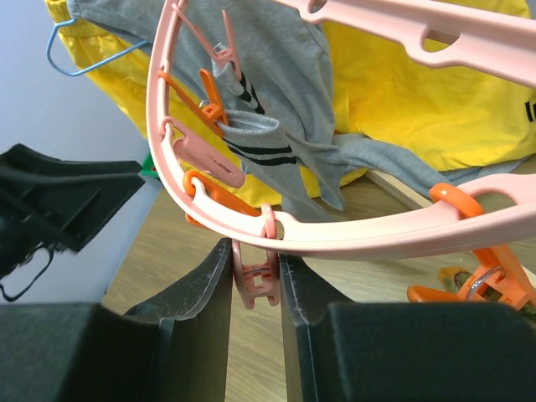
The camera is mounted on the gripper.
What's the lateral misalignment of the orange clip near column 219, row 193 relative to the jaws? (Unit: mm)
Left: 18mm.
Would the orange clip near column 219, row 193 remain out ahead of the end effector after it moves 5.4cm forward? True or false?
False.
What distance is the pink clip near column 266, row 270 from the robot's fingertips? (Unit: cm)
2cm.
